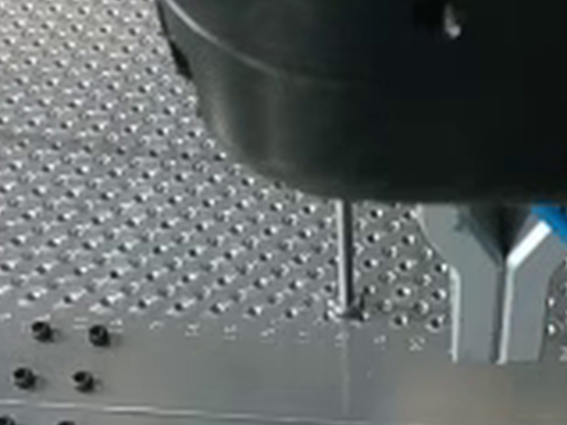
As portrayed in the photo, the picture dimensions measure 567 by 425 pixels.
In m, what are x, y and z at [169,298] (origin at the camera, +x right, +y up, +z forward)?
(-0.062, -0.047, 0.603)

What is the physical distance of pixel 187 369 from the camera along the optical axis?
22.35 inches

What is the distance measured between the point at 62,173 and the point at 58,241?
0.187 feet

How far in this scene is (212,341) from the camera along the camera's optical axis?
579 millimetres

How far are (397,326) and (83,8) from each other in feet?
1.18

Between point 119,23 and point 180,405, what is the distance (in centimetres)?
33.2

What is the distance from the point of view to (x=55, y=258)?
2.058ft

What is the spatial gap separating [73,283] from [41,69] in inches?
7.74

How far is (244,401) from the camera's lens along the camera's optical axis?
55.1 centimetres

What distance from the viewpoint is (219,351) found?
57.4 centimetres

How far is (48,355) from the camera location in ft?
1.90

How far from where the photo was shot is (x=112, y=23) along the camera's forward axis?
2.575 ft

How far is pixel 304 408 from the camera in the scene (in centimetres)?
54.5

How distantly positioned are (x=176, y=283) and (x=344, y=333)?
3.91 inches

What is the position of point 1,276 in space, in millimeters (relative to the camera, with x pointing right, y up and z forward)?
(-154, -36, 621)

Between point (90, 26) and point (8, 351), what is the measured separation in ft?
0.93

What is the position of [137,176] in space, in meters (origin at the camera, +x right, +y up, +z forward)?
(-0.087, 0.021, 0.671)

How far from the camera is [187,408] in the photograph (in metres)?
0.55
